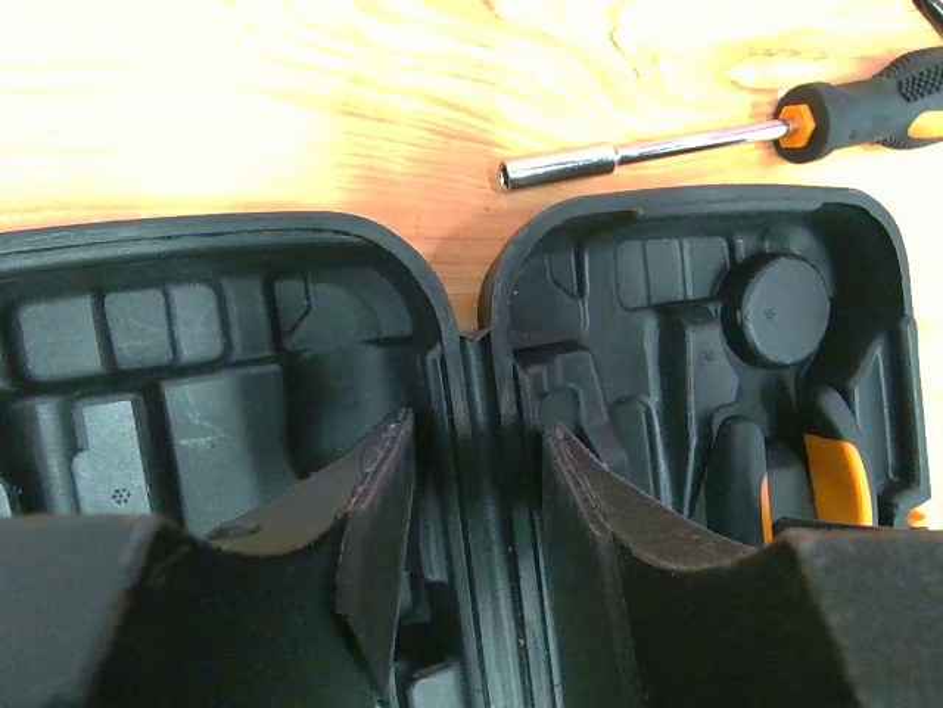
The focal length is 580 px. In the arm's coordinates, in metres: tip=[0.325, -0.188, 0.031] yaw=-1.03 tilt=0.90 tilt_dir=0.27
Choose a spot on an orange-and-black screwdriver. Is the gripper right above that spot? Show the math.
Orange-and-black screwdriver: at (892, 109)
Going straight down, the gripper lands at: (477, 430)
Gap right in the image ≈ 0.142 m
Gap up in the image ≈ 0.104 m
Image right, in the arm's axes = (cos(yaw), sin(yaw)) = (cos(-1.03), sin(-1.03)) = (0.515, -0.857)
Image up, in the arm's axes = (-sin(yaw), cos(yaw)) = (0.857, 0.515)
Move = gap right · image right + gap up · image up = 0.142 · (0.515, -0.857) + 0.104 · (0.857, 0.515) = (0.162, -0.068) m
Goal = tip + move = (0.325, -0.188) + (0.162, -0.068) = (0.487, -0.256) m
Distance to move = √(0.162² + (-0.068)²) = 0.176 m
Lined up (within 0.02 m)? 0.176 ≥ 0.02, so no
